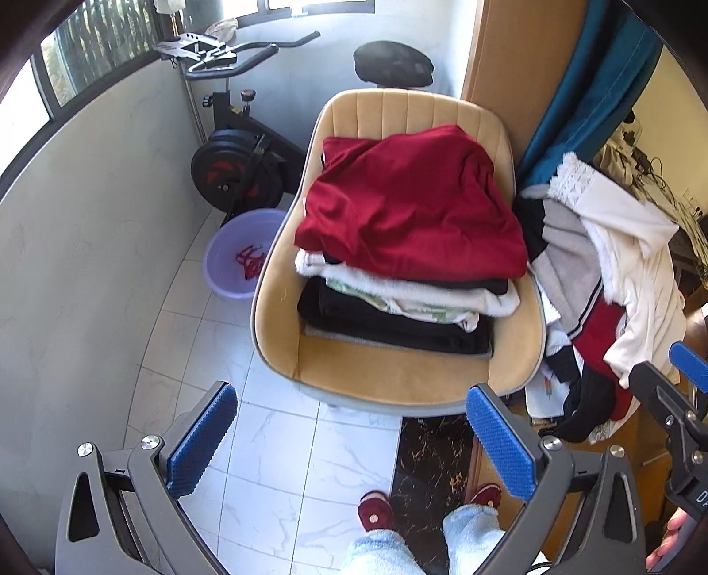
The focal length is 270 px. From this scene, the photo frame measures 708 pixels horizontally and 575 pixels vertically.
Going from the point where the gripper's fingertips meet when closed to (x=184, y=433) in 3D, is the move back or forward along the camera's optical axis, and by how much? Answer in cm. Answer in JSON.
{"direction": "back", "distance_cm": 6.0}

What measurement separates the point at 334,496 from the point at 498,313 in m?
0.798

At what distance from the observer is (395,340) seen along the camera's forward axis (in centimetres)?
54.5

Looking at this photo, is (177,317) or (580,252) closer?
(580,252)

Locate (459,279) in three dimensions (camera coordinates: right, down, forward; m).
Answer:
(0.174, -0.032, 0.415)

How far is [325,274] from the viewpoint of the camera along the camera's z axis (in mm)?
471

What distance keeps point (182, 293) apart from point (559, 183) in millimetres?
1508

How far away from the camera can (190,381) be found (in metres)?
0.975

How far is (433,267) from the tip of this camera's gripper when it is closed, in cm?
31.5

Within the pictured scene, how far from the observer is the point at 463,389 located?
0.527 m

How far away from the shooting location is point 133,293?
962mm

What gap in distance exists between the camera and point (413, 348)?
1.801ft

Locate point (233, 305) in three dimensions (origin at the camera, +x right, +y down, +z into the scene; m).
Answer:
(-0.530, 0.028, 1.144)

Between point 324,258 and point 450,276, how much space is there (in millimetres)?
205

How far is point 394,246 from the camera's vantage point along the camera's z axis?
41.3cm

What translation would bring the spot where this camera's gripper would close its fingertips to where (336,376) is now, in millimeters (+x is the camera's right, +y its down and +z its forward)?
(-32, 123, 417)

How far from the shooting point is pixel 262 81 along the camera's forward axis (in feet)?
2.994

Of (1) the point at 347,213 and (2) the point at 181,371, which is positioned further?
(2) the point at 181,371

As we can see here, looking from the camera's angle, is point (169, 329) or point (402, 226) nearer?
point (402, 226)

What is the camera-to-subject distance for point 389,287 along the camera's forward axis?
1.515ft

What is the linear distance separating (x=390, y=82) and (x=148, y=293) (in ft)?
4.438

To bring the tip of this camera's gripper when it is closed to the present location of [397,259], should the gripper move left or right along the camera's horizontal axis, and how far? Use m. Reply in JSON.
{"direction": "right", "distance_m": 0.069}

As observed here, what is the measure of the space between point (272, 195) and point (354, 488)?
1.273 m

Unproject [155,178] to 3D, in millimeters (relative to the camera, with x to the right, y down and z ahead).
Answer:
(-943, -580, 960)

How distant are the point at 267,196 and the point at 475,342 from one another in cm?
110.9
